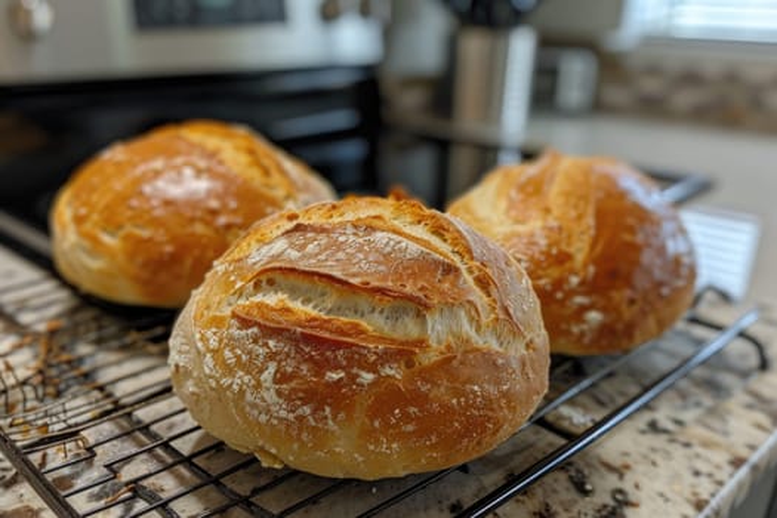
camera to the round bread loaf at 361,342 distance pls
Tell me briefly.

Somewhere near 452 mm.

how far past the spot at 354,273 is the third bread loaf at 588,247, depth-wise
Tell me briefly.

I'd say 99 mm.

Out of the spot at 425,339 and the spot at 234,154, which is closer in? Tell me briefly.

The spot at 425,339, by the look of it.

How far is the spot at 133,209 from where the picture was taken? Tell me briefly.

Maybe 604 mm.

Give me the direct distance from the third bread loaf at 588,247 to the round bread loaf at 361,342. Tell me briefly.

I get 167 mm.

I want to know how far the spot at 234,154 is from the spot at 133,209. Tell me briefly.

I get 75 mm.

